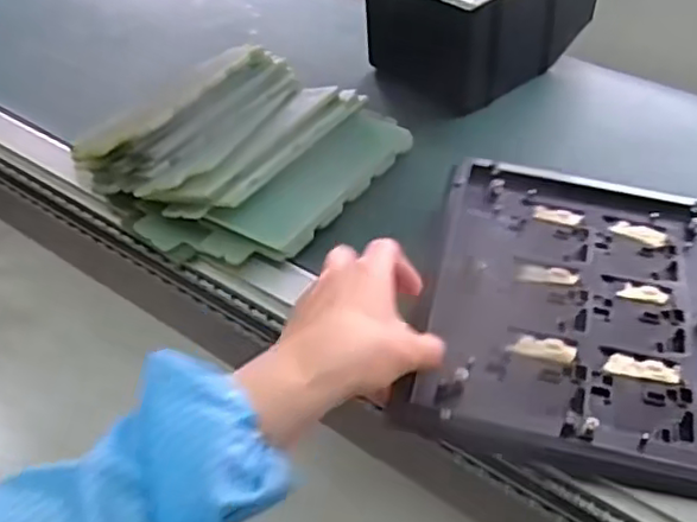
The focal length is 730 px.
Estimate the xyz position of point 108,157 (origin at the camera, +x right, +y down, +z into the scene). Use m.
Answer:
(-0.201, -0.087, 0.620)

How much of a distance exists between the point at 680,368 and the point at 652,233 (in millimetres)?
136

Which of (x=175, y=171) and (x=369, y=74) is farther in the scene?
(x=369, y=74)

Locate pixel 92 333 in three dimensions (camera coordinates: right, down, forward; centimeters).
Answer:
(-24.3, 6.9, 70.3)

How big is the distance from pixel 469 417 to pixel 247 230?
0.237 metres

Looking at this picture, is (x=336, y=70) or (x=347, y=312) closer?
(x=347, y=312)

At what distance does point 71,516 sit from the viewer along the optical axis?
0.301 metres

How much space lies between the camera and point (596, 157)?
67.2 centimetres

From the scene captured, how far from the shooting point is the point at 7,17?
0.963m

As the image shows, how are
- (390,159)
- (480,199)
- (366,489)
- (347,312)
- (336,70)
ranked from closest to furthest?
(347,312), (366,489), (480,199), (390,159), (336,70)

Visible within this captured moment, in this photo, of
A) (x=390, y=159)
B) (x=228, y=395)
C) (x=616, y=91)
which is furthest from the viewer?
(x=616, y=91)

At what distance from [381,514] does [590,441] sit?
164mm

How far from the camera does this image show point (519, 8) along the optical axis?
69.5 centimetres

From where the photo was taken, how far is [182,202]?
0.584 meters

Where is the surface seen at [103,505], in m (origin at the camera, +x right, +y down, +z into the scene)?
(-0.101, 0.101, 0.307)

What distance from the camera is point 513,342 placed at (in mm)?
476

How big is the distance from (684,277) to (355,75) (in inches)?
17.14

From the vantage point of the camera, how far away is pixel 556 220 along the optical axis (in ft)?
1.881

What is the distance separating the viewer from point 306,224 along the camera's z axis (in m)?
0.582

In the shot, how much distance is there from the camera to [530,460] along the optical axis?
0.443 m

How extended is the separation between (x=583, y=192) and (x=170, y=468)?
16.45 inches

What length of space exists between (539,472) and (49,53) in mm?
771

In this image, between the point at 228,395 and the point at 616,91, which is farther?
the point at 616,91
